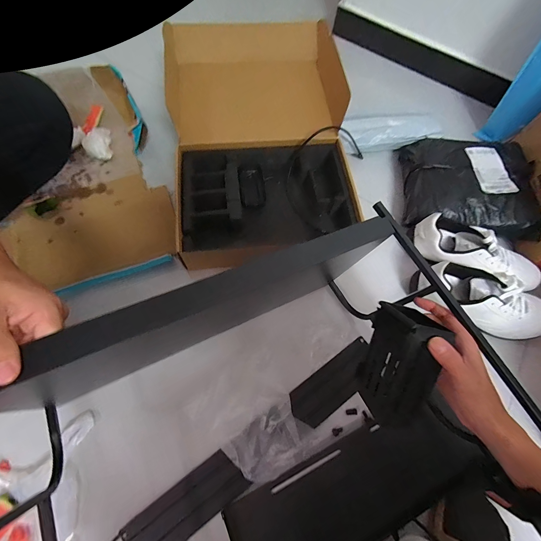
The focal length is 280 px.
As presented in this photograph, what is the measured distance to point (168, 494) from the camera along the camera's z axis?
1.448 feet

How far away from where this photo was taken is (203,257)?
20.56 inches

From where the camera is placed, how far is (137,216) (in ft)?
2.027

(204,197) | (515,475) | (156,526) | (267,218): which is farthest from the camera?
(267,218)

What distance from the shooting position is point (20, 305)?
23.6cm

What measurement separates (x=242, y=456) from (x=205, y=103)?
0.735 metres

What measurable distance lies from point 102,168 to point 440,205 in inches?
30.25

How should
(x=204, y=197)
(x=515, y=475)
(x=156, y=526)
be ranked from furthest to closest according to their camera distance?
(x=204, y=197), (x=156, y=526), (x=515, y=475)

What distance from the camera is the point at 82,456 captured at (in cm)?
45.0

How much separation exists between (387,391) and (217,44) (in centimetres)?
83.4

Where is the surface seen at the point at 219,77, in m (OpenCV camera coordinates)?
(-0.127, -0.479, 0.698)

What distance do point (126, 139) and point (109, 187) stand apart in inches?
5.24

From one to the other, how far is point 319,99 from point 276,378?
0.626 m

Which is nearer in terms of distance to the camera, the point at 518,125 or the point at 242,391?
the point at 242,391

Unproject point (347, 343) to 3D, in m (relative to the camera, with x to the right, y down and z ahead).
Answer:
(0.147, 0.140, 0.538)

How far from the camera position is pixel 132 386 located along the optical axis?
49.2 centimetres

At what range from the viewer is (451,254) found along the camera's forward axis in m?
0.548

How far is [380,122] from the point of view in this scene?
0.681 m

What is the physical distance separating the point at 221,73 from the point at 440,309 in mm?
720

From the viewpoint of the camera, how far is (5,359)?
0.701 feet

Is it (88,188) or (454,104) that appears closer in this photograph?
(88,188)

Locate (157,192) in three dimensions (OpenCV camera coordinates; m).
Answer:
(-0.255, -0.175, 0.637)

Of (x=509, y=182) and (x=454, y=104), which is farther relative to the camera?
(x=454, y=104)
